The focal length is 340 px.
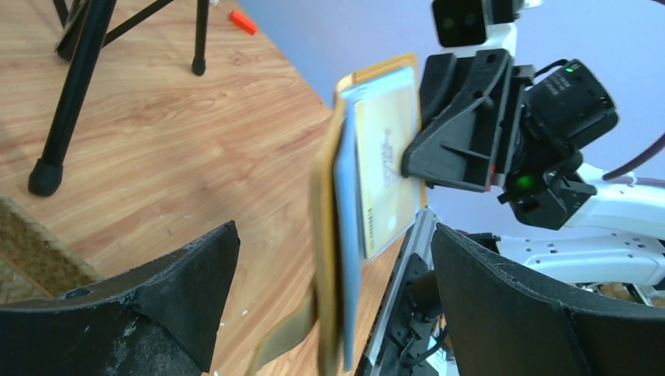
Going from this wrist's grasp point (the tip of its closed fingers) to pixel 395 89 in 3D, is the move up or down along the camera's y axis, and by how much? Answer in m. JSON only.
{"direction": "up", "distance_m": 0.069}

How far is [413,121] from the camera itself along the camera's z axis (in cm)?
19.6

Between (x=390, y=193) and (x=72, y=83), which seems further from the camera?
(x=72, y=83)

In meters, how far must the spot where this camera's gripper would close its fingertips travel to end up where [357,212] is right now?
0.017

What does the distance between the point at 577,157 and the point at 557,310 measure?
310 mm

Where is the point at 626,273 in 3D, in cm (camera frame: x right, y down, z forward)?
(35.3, 10.1, 41.0)

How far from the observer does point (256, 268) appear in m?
0.358

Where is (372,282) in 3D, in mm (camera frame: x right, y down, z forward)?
(47, 129, 481)

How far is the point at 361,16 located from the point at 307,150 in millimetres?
312

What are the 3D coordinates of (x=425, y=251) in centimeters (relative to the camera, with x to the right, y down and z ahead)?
(16.4, 11.4, 64.2)

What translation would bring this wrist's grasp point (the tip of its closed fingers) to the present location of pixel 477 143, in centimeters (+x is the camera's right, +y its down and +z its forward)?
(9.9, -5.1, 8.8)

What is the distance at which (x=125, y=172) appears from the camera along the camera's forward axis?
31.7cm

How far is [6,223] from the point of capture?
0.200m

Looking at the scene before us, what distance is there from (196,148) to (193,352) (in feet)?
1.098

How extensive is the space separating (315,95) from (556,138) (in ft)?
1.661

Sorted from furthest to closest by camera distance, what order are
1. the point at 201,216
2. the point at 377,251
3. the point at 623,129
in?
the point at 623,129 > the point at 201,216 > the point at 377,251

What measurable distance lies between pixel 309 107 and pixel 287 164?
19.3 cm

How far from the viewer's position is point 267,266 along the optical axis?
0.370m

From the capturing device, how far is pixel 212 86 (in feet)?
1.582

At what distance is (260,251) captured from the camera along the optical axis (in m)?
0.375

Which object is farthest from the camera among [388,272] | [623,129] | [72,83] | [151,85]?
[623,129]

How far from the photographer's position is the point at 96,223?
274 mm

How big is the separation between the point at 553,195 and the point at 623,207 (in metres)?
0.100

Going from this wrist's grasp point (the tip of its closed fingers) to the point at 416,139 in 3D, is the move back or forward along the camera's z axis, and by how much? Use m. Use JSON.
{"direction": "forward", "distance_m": 0.050}

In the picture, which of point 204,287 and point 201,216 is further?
point 201,216

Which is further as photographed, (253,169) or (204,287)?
(253,169)

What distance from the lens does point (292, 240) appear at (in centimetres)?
41.9
